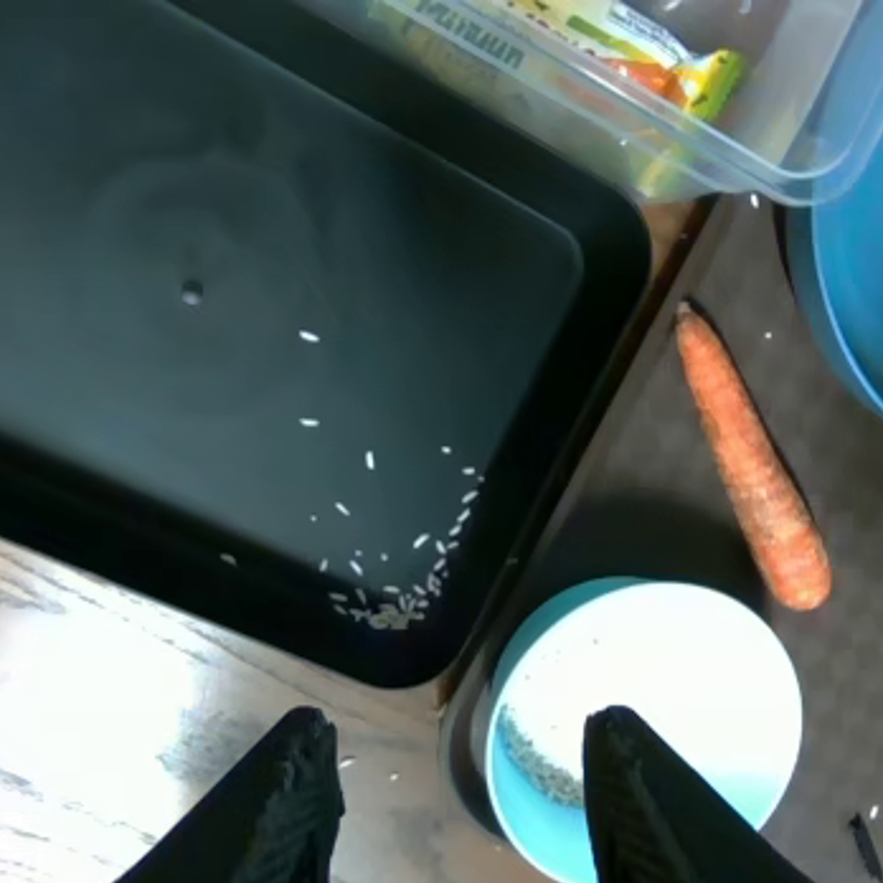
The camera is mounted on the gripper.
Do I correct left or right to get aligned with the black tray at column 16, row 214?
[A] left
[B] right
A
